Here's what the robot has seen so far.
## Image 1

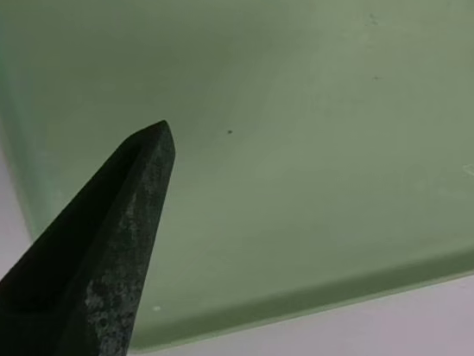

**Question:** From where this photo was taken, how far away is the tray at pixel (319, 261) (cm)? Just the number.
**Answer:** 26.0

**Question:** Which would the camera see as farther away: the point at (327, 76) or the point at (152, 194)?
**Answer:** point at (327, 76)

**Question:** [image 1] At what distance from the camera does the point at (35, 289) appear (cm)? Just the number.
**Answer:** 8.6

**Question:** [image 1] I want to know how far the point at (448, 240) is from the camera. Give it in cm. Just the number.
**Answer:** 25.4

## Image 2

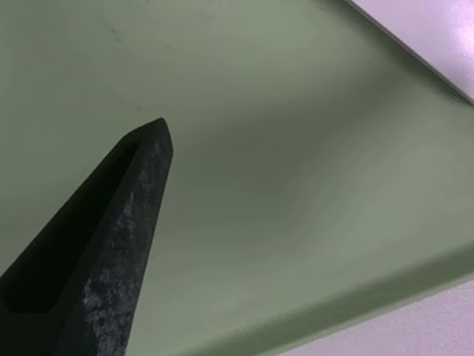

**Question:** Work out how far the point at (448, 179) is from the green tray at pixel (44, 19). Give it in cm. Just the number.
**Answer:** 14.9

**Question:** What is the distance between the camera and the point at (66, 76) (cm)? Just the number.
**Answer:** 20.0

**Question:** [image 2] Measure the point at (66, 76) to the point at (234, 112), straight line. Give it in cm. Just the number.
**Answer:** 5.8

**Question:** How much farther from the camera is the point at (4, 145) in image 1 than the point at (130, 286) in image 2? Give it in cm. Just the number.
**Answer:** 15.4

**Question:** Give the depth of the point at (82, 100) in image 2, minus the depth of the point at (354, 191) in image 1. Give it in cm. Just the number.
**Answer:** -5.0

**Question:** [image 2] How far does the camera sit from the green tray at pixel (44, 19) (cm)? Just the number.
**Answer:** 19.7

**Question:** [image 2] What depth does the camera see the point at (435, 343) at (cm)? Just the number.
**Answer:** 20.6

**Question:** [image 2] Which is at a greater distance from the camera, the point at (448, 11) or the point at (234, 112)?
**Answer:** point at (234, 112)

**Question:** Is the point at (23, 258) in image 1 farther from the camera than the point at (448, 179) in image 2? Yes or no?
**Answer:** No

